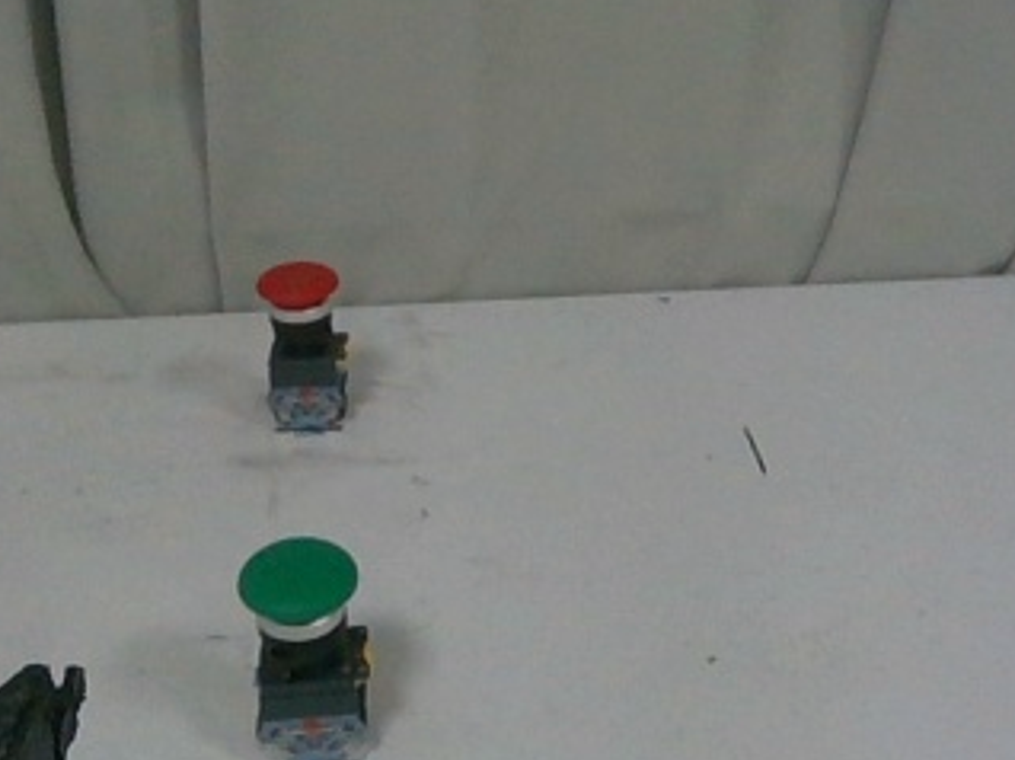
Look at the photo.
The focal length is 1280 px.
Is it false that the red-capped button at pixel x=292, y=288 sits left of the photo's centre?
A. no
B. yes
A.
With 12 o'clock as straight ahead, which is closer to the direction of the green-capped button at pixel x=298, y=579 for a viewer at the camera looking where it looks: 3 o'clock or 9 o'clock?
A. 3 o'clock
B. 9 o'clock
B.
